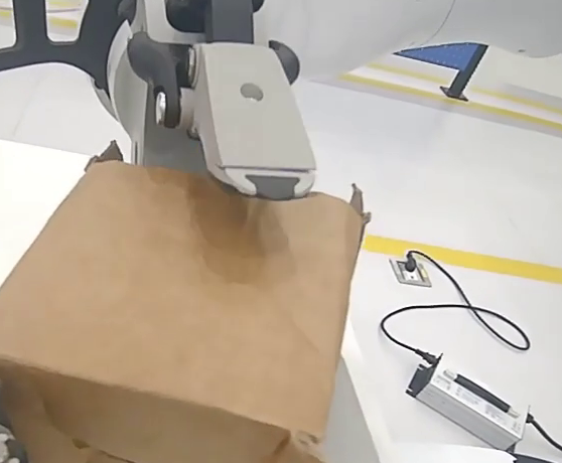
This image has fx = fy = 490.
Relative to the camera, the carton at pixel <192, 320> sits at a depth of 10.4 cm.
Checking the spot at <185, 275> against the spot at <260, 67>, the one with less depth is the spot at <185, 275>.
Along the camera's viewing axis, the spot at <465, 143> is 286.8 cm out.
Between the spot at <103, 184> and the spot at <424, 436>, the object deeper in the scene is the spot at <424, 436>.
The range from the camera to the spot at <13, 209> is 45.7 cm.
